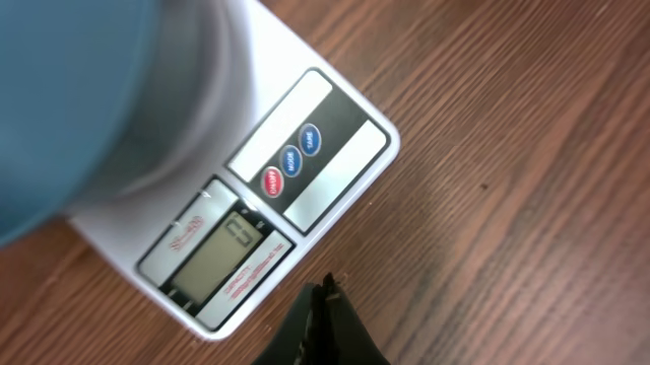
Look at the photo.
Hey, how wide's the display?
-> 2 cm.
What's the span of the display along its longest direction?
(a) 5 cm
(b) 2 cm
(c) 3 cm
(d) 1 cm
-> a
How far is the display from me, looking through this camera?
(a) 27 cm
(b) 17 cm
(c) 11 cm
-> b
